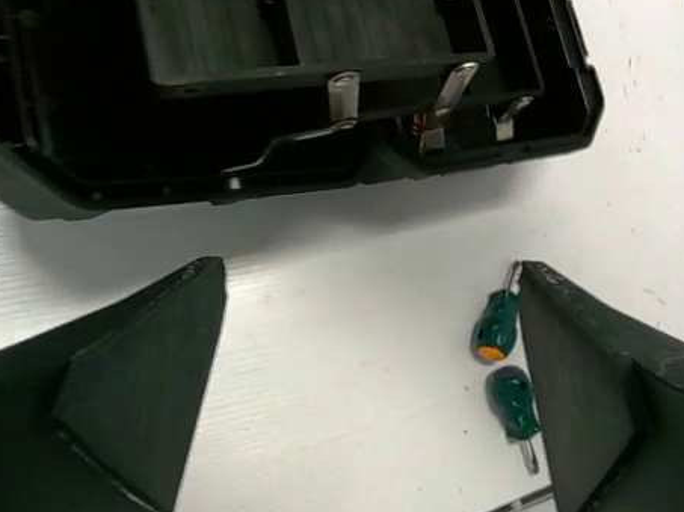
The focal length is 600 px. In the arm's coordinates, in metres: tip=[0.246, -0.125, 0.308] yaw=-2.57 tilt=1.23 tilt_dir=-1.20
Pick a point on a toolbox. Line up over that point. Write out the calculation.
Toolbox: pixel (218, 20)
Going straight down, the gripper lands at: (162, 341)
Error right in the image ≈ -0.025 m (measured parallel to the ground, though from here the point appears right of the landing spot)
Error up in the image ≈ 0.121 m
Image right, in the arm's axes = (cos(yaw), sin(yaw)) = (cos(-2.57), sin(-2.57)) = (-0.841, -0.541)
Image up, in the arm's axes = (-sin(yaw), cos(yaw)) = (0.541, -0.841)
Move = error right × image right + error up × image up = -0.025 × (-0.841, -0.541) + 0.121 × (0.541, -0.841) = (0.086, -0.088) m
Target = tip + move = (0.246, -0.125) + (0.086, -0.088) = (0.332, -0.213) m
Length of the move = √(0.086² + (-0.088)²) = 0.123 m
Lined up before the move (within 0.02 m)? 0.123 ≥ 0.02, so no
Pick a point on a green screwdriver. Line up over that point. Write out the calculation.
Green screwdriver: pixel (508, 385)
Going straight down, the gripper lands at: (162, 341)
Error right in the image ≈ 0.271 m
Error up in the image ≈ -0.027 m
Image right, in the arm's axes = (cos(yaw), sin(yaw)) = (cos(-2.57), sin(-2.57)) = (-0.841, -0.541)
Image up, in the arm's axes = (-sin(yaw), cos(yaw)) = (0.541, -0.841)
Move = error right × image right + error up × image up = 0.271 × (-0.841, -0.541) + (-0.027) × (0.541, -0.841) = (-0.243, -0.124) m
Target = tip + move = (0.246, -0.125) + (-0.243, -0.124) = (0.003, -0.249) m
Length of the move = √((-0.243)² + (-0.124)²) = 0.273 m
Lined up before the move (within 0.02 m)? 0.273 ≥ 0.02, so no
